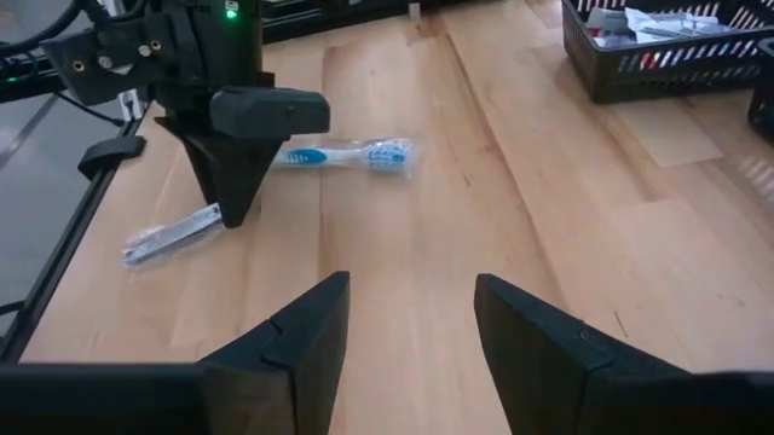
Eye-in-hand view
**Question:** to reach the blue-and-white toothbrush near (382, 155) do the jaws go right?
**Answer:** No.

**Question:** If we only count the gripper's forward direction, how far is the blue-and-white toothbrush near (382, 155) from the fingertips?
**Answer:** About 19.0 centimeters.

